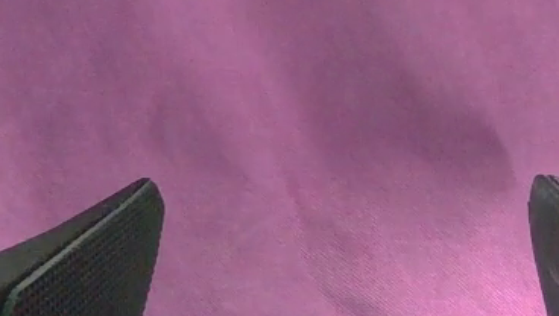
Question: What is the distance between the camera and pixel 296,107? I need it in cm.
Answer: 15.8 cm, roughly.

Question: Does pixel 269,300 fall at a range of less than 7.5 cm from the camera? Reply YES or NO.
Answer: NO

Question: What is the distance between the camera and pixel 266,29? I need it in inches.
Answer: About 6.0 in from the camera.

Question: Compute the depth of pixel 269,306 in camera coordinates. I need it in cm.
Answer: It's about 17.8 cm away.

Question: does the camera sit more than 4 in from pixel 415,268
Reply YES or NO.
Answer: YES

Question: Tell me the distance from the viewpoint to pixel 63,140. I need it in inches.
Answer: That's 6.7 in.

